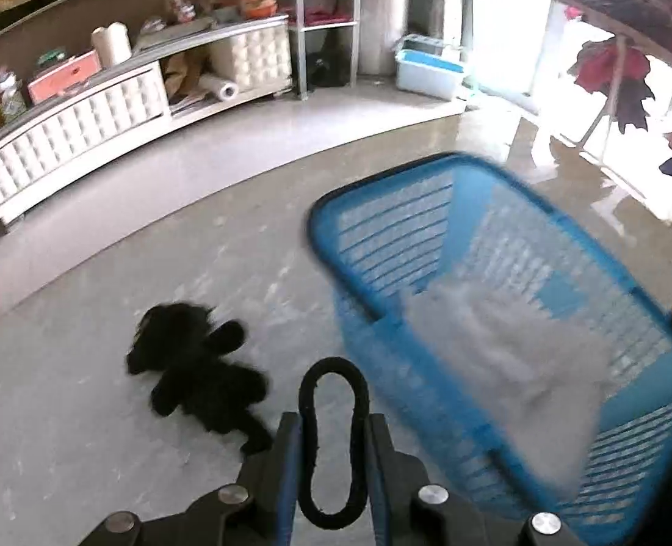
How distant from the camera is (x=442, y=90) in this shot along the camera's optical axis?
1.60 m

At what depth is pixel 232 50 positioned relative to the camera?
1302 millimetres

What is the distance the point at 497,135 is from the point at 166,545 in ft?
2.23

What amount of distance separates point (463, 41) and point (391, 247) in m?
1.92

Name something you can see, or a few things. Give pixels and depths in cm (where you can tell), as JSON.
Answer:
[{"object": "black plush toy", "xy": [204, 374], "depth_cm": 24.3}, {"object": "floor", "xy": [82, 465], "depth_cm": 22.8}, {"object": "blue basket", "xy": [448, 422]}]

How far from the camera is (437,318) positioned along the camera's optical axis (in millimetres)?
289

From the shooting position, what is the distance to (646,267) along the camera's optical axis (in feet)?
1.30

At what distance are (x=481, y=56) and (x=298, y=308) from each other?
78.18 inches

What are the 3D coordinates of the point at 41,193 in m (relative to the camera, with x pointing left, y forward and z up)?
(1.109, 1.082, 0.351)

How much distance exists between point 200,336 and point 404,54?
71.64 inches

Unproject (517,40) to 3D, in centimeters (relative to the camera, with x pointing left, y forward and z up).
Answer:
(-91.2, 147.4, 122.3)

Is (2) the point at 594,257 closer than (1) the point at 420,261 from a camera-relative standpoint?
Yes

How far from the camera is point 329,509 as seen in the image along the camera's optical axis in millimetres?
223

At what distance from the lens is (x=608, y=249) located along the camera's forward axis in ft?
1.35

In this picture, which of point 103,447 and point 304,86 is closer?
point 103,447

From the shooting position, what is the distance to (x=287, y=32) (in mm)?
1368

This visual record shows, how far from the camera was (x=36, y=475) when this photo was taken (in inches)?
8.40

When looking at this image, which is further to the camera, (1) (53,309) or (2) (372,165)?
(2) (372,165)
